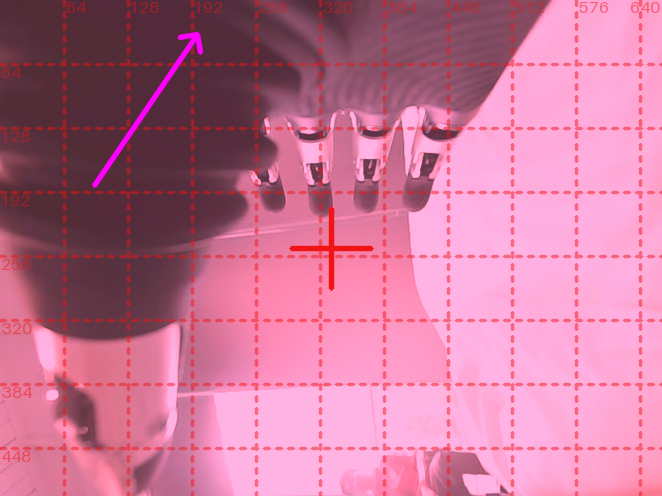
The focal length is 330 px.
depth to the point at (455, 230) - 0.66 metres
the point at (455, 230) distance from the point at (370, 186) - 0.54 metres
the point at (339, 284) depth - 2.00 metres
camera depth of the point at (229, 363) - 2.22 metres
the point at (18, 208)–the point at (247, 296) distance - 2.09 metres
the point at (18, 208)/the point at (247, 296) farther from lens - the point at (247, 296)
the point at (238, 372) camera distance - 2.23 metres
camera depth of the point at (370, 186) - 0.18 metres
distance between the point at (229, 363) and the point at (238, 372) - 0.09 metres
